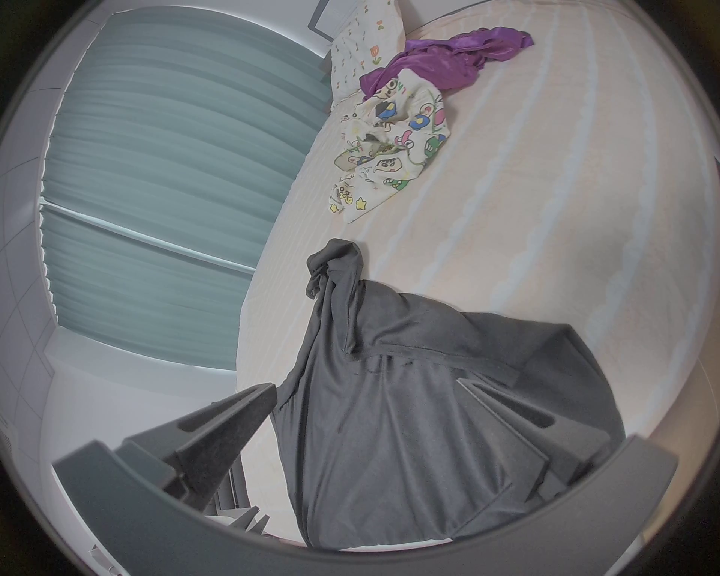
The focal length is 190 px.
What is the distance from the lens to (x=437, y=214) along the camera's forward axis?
213mm

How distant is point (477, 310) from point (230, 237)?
1.735 metres

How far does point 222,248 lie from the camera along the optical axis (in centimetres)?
139.1

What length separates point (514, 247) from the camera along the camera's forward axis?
0.139 meters

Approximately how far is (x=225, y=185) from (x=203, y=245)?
0.522 m

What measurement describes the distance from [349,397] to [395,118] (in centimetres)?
40.9

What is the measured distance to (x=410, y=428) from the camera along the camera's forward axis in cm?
16.4

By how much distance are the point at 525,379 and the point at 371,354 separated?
165 millimetres

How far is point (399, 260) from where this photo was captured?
24.3 centimetres

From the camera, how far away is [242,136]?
1012mm

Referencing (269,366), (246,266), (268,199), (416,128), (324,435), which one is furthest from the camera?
(246,266)

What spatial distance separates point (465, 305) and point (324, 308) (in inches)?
8.85

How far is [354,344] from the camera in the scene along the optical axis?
244mm

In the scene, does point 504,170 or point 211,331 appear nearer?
point 504,170

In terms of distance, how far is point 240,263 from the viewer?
153.2 cm

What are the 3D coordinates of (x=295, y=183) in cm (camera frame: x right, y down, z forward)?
(-36.7, -60.4, 100.9)

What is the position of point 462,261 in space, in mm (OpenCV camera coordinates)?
(102, -27, 177)

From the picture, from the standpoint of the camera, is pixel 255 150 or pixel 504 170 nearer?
pixel 504 170

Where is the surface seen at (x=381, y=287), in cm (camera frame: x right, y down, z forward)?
(2.8, -0.2, 24.6)

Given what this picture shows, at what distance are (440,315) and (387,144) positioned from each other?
28.3 centimetres

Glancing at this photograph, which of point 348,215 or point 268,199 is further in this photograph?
point 268,199

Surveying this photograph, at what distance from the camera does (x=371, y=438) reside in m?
0.196

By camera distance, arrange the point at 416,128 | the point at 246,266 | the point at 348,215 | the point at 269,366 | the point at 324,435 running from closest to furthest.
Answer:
the point at 416,128 → the point at 324,435 → the point at 348,215 → the point at 269,366 → the point at 246,266
